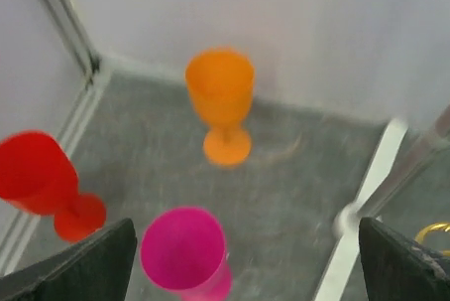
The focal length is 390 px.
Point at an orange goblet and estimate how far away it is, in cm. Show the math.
Position in the image: (219, 75)
Opposite edges: (193, 106), (250, 106)
Size in the image = 250 - 193 = 57 px
True size ≈ 7.1 cm
Distance from the camera = focal length * true size / size in the image = 390 * 7.1 / 57 = 48.6 cm
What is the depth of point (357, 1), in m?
0.450
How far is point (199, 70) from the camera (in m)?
0.472
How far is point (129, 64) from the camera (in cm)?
67.8
